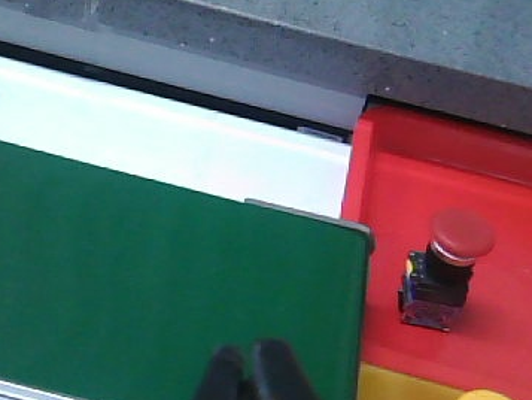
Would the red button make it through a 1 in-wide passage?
no

